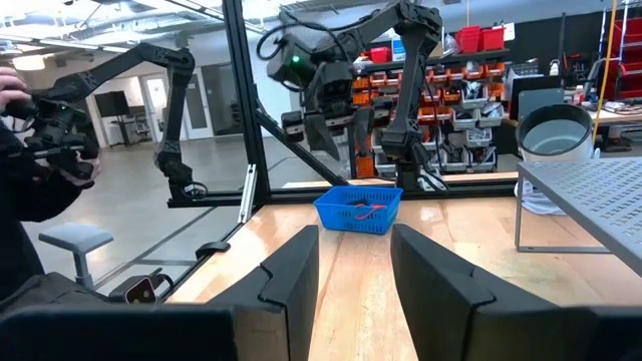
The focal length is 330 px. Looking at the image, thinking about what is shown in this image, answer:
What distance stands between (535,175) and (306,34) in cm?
41.9

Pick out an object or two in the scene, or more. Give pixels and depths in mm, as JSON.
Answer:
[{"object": "blue basket", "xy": [358, 209], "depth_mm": 592}]

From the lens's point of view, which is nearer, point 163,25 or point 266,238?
point 266,238

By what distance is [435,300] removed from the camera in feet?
0.237

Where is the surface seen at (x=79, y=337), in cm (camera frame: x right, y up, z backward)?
(-2.7, -1.7, -3.5)

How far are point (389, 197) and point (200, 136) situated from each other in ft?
15.518

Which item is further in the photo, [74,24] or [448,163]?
[74,24]

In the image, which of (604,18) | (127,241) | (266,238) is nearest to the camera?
(266,238)

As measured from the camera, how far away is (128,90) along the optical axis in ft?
14.759

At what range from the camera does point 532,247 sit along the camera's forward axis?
0.489m

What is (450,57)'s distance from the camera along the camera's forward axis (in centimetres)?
207.6

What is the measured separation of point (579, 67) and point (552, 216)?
13.295 feet

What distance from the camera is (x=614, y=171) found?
38.5 centimetres

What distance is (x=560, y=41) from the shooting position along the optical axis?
3687mm

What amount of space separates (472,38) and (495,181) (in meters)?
1.686

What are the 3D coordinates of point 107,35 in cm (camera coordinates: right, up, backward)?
(-301.5, 204.8, -449.2)

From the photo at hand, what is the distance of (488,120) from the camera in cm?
211.5

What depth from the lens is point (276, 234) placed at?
0.650 meters
